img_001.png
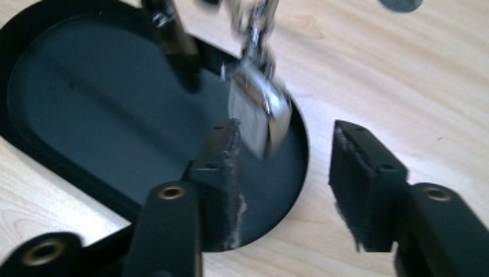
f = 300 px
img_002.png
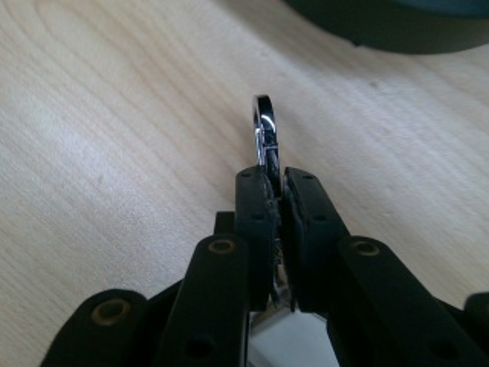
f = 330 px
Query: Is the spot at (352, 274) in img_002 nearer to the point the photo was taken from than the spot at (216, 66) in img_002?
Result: Yes
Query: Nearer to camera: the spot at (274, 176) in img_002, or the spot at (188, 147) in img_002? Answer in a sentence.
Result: Comparing the spot at (274, 176) in img_002 with the spot at (188, 147) in img_002, the nearer to the camera is the spot at (274, 176) in img_002.
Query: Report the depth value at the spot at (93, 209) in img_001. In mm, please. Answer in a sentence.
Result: The depth of the spot at (93, 209) in img_001 is 257 mm.
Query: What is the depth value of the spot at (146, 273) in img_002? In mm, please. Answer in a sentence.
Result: From where the picture was taken, the spot at (146, 273) in img_002 is about 120 mm away.
